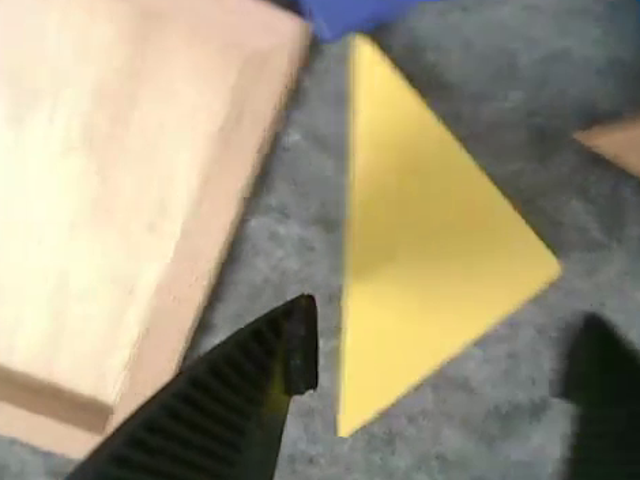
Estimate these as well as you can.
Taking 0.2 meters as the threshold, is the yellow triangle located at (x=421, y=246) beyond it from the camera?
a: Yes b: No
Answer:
b
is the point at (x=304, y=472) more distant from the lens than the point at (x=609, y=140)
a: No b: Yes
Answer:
b
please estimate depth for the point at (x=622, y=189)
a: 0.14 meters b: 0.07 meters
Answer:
a
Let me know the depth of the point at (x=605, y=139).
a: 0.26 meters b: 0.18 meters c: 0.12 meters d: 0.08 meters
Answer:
c
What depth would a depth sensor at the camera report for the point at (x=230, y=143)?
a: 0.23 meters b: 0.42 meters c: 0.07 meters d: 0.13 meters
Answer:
d
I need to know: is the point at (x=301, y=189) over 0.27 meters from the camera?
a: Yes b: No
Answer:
b
